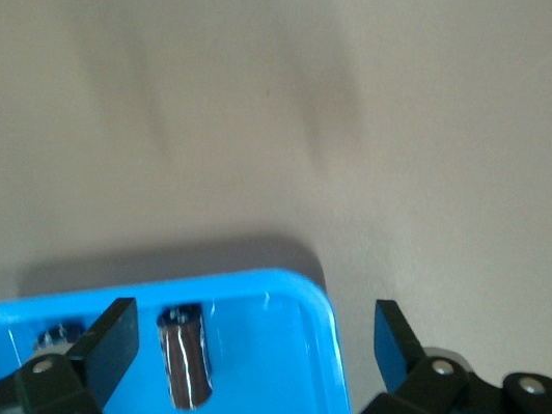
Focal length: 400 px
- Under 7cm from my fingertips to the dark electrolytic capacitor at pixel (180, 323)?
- No.
